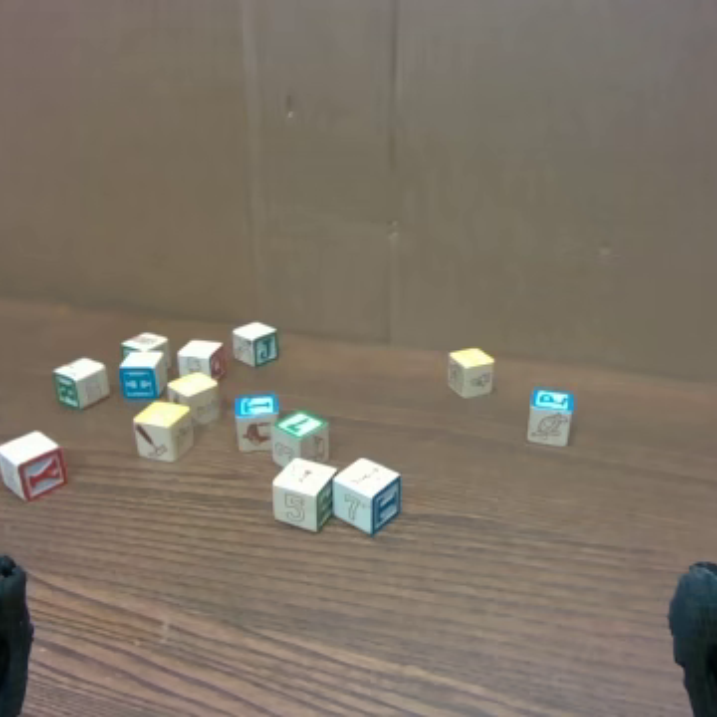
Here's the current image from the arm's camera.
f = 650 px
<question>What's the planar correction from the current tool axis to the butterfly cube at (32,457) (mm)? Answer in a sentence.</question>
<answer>The sideways and vertical offset from the gripper's axis to the butterfly cube at (32,457) is 216 millimetres to the left and 161 millimetres down.</answer>
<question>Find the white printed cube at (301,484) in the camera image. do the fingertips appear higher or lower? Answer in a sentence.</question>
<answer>The fingertips are lower in the camera image.</answer>
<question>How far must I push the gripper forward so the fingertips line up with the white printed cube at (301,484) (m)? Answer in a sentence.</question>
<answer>Only counting the approach direction, the white printed cube at (301,484) is forward of the fingertip plane by 0.252 metres.</answer>
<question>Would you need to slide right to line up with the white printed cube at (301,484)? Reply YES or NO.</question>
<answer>NO</answer>
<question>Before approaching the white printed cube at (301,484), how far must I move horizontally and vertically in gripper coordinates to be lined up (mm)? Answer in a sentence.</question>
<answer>To line the gripper up with the white printed cube at (301,484) in its own frame, it should move 40 millimetres to the left and 163 millimetres down.</answer>
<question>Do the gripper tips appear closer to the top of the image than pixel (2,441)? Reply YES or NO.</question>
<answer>NO.</answer>
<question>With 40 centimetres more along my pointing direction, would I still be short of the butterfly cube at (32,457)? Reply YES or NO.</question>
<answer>NO</answer>
